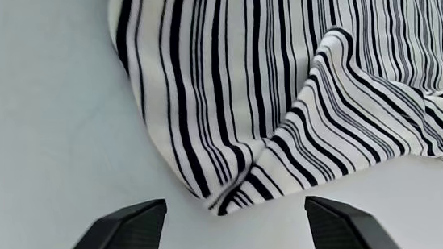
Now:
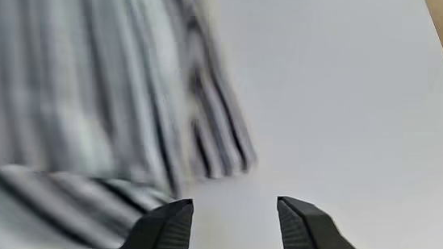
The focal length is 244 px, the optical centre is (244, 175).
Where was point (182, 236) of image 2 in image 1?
on the gripper
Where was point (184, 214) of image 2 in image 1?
on the gripper
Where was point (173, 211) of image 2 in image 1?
on the gripper
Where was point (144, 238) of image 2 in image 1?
on the gripper
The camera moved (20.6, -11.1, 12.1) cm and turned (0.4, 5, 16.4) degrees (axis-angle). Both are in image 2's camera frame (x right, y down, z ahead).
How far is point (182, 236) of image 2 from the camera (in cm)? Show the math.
In image 1: it moves with the camera, so can't triangulate
Estimated depth ≈ 8.5 cm
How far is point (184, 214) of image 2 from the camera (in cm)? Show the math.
In image 1: it moves with the camera, so can't triangulate
Estimated depth ≈ 8.8 cm
